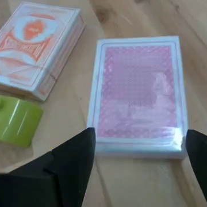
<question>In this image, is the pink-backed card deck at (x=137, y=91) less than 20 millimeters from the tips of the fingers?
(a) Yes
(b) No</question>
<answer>b</answer>
